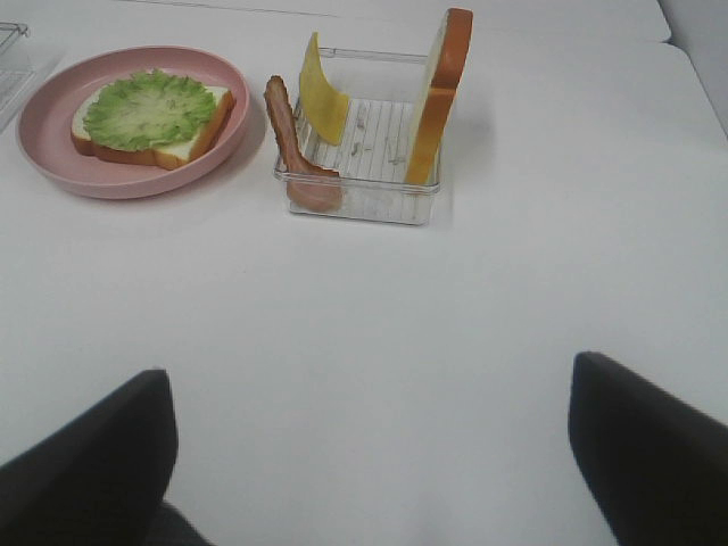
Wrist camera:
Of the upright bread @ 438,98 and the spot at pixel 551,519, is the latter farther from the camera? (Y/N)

N

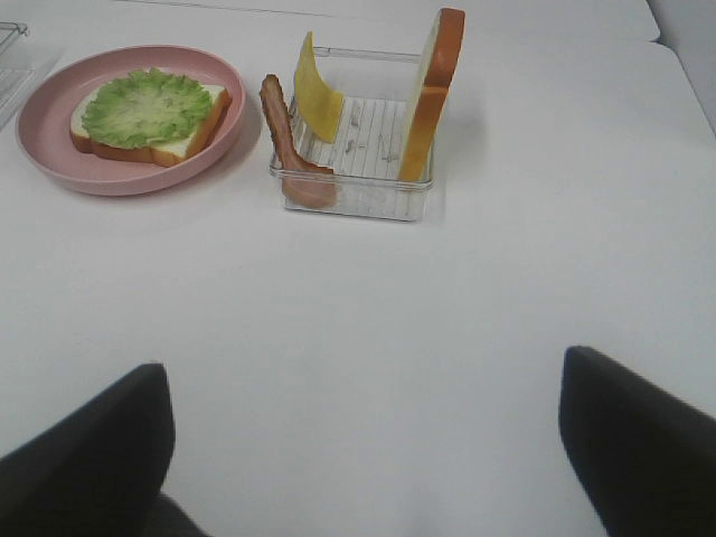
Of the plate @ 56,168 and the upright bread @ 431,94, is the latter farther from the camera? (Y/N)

N

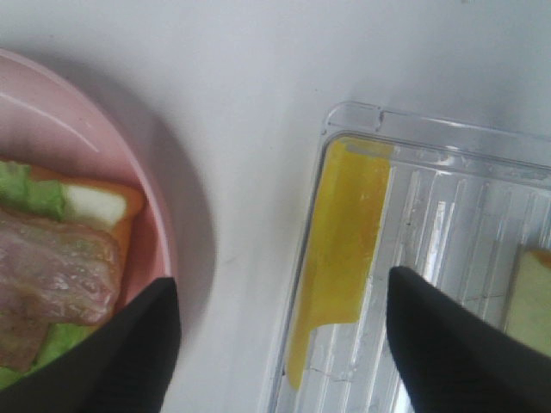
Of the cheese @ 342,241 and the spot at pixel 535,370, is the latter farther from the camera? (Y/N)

N

